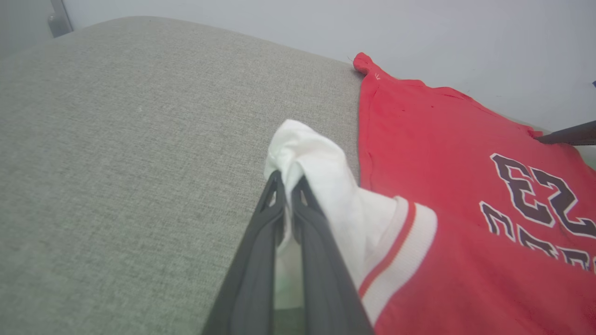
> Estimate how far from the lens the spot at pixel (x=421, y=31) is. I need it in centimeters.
45.7
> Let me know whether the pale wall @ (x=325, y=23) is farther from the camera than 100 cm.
No.
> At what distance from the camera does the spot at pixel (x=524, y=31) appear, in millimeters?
420
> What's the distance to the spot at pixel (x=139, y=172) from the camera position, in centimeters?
14.2
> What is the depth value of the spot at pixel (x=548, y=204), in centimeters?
19.6
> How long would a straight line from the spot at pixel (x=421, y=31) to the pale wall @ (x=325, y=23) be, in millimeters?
197
